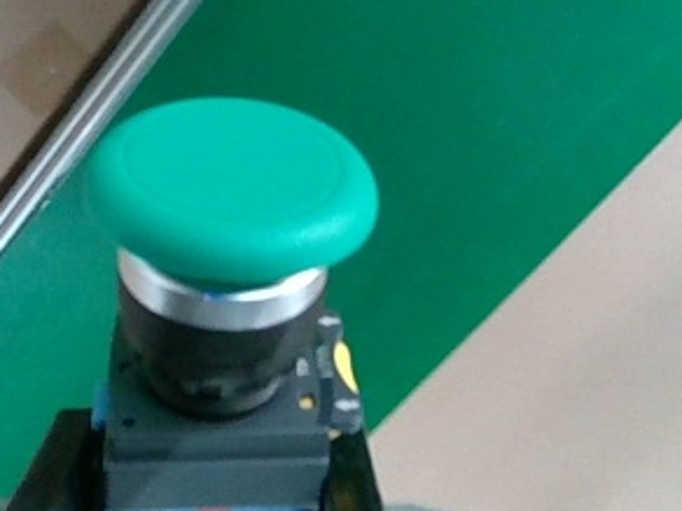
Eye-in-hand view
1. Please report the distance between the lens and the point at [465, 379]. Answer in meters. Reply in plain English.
Looking through the camera, the point at [465, 379] is about 0.437 m away.
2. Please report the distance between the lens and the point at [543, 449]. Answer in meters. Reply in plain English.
Looking through the camera, the point at [543, 449] is about 0.484 m away.
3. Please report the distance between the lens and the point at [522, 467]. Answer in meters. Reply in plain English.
Looking through the camera, the point at [522, 467] is about 0.488 m away.
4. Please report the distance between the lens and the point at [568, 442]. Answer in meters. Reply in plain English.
Looking through the camera, the point at [568, 442] is about 0.487 m away.
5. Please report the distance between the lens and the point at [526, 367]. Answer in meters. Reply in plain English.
Looking through the camera, the point at [526, 367] is about 0.444 m away.
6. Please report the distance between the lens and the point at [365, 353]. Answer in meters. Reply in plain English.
Looking through the camera, the point at [365, 353] is about 0.304 m away.
